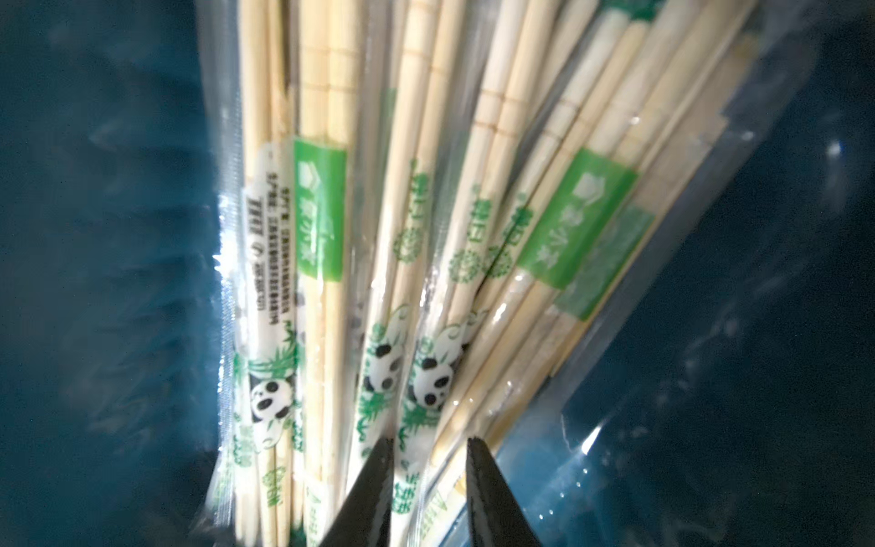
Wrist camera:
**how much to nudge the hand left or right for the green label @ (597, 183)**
right 3.4 centimetres

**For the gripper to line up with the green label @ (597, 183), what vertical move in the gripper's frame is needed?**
up 7.5 centimetres

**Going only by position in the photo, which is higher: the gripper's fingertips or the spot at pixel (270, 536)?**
the gripper's fingertips

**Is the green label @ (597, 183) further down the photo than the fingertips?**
no

